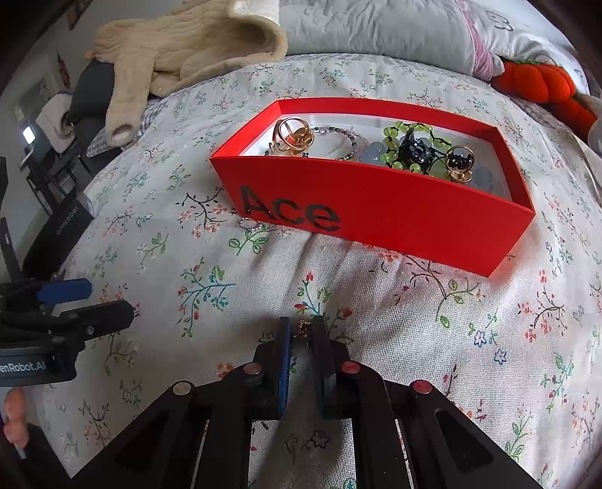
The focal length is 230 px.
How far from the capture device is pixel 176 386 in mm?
64

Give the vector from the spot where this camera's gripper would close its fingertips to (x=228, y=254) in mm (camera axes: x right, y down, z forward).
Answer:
(-50, -43, 20)

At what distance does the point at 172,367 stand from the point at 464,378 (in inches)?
6.13

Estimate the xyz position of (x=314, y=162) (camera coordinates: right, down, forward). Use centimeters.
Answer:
(0.6, -4.6, 9.8)

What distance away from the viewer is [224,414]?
0.182 feet

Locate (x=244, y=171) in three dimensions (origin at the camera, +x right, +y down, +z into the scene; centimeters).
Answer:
(-3.3, -5.3, 12.2)

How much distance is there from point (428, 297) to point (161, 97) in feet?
3.228

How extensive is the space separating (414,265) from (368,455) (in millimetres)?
100

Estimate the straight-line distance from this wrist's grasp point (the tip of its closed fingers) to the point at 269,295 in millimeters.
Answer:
27

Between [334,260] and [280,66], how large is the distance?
0.422 metres

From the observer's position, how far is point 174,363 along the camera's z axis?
111mm

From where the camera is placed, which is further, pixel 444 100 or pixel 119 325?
pixel 444 100

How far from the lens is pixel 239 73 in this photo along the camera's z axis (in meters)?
0.339

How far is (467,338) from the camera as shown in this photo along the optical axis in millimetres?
92

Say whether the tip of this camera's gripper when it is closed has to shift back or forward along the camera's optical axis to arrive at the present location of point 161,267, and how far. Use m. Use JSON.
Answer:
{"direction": "forward", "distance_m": 0.024}

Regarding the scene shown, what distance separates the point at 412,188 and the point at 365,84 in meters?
0.327

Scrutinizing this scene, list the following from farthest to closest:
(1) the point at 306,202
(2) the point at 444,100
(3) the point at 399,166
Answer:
(2) the point at 444,100
(1) the point at 306,202
(3) the point at 399,166

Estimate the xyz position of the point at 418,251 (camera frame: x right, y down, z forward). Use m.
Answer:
(0.065, -0.008, 0.118)

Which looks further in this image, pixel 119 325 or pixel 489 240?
pixel 119 325

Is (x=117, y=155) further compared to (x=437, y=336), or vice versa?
(x=117, y=155)

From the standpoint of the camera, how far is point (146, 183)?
223 millimetres

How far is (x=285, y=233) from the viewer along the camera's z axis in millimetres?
152

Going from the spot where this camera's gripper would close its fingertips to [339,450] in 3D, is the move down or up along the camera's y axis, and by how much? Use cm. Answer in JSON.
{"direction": "down", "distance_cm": 4.3}

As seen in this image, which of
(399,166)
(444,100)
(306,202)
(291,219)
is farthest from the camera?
(444,100)

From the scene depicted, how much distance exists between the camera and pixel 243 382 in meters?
0.070

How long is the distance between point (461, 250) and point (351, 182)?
0.068 meters

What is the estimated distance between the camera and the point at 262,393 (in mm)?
71
